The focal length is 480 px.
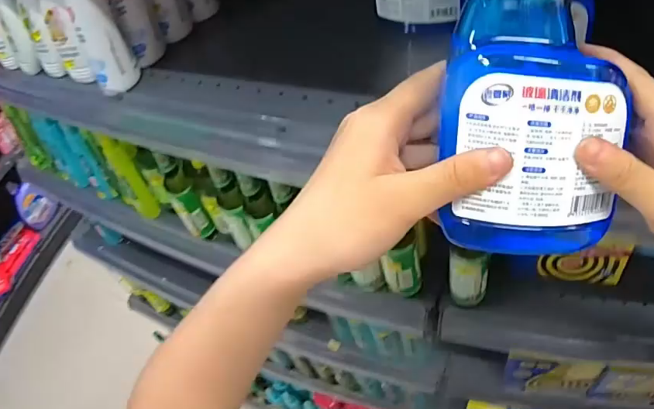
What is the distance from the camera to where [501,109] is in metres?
0.197

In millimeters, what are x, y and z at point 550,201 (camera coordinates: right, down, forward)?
(103, 1, 204)

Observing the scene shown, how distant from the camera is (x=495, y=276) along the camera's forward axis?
51.0 cm

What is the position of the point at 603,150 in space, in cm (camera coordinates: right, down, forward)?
(12.2, -2.2, 18.5)

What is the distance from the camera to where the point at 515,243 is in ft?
0.742

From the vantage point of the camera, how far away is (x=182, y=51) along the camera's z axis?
0.511m

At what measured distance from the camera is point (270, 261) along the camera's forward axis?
0.229 m

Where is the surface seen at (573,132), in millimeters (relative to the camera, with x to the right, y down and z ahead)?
(110, -31, 191)

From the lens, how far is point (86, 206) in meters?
0.961

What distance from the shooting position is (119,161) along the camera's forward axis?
607 millimetres

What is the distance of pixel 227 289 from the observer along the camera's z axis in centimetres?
24.3

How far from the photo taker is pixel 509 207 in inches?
8.27
